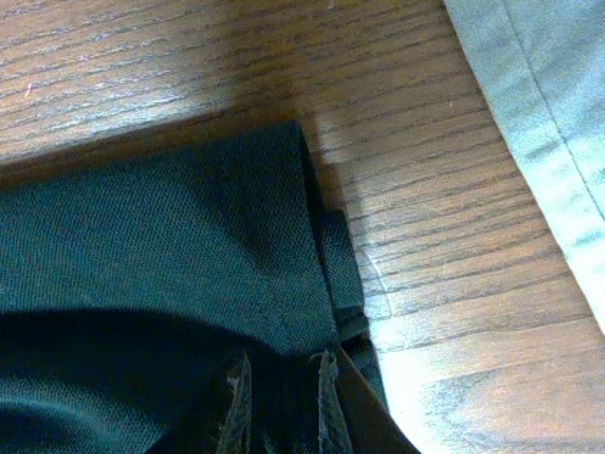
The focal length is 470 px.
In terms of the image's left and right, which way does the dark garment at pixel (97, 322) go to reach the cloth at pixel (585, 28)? Right
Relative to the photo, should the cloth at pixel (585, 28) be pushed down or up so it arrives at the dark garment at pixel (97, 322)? Down
